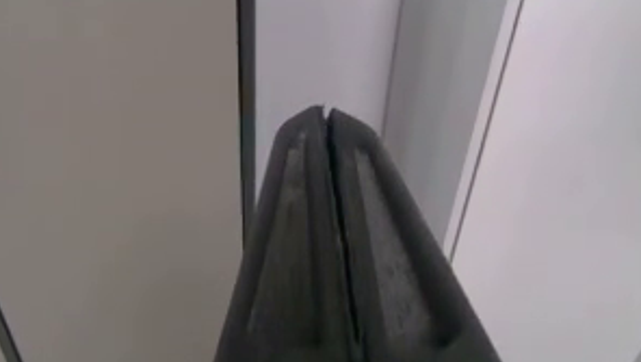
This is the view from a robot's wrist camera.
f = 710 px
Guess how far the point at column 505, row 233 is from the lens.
574 mm
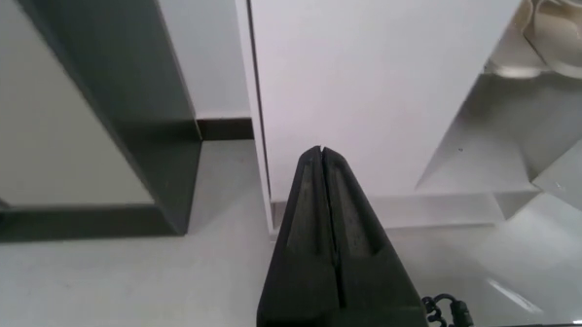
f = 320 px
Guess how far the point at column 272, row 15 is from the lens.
256 mm
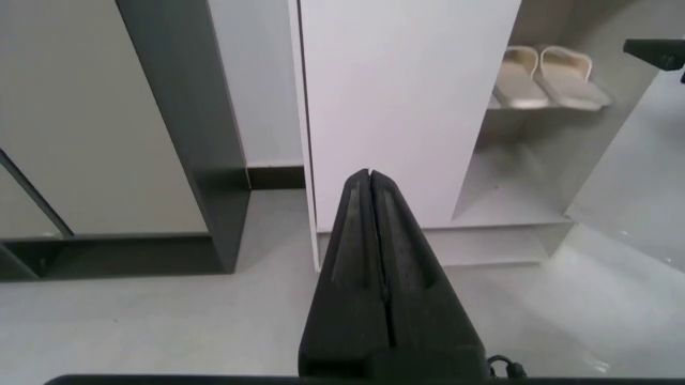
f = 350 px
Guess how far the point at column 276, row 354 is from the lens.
544 mm
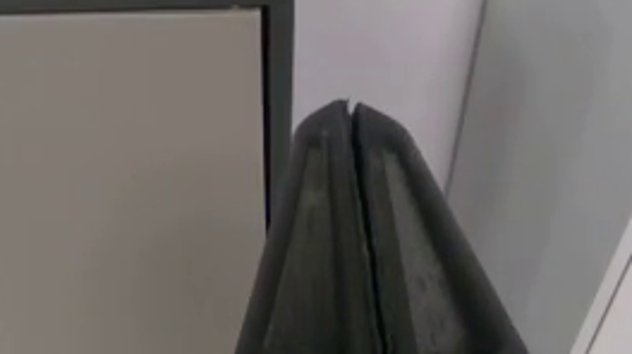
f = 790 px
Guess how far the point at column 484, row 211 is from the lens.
580 mm
